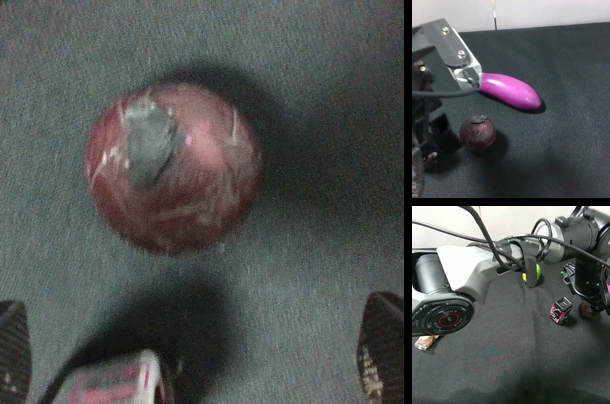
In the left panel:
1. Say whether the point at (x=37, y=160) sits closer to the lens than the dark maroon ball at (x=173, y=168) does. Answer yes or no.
No
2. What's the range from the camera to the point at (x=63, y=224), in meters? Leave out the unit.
0.196
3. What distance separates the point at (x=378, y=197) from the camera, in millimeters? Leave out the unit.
202
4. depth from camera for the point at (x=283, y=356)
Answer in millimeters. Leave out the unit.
203
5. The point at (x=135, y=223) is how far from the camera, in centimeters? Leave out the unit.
15.0
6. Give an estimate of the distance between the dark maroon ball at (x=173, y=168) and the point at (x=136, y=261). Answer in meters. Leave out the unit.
0.067
